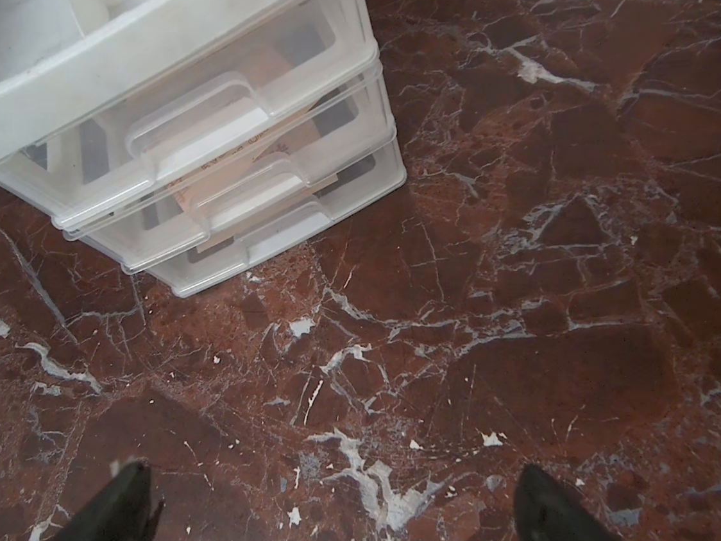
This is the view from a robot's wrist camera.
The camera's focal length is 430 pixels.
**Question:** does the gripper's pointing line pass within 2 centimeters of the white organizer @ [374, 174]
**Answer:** No

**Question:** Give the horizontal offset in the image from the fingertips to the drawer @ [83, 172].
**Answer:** Left: 15.1 centimeters

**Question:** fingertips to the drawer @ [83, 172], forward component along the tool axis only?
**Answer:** 18.7 centimeters

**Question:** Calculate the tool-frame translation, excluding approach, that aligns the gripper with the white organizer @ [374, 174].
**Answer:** Right: 3.5 centimeters, then down: 3.1 centimeters

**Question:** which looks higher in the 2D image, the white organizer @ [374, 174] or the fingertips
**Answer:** The white organizer @ [374, 174]

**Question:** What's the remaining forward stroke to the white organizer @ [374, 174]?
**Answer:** 28.1 centimeters

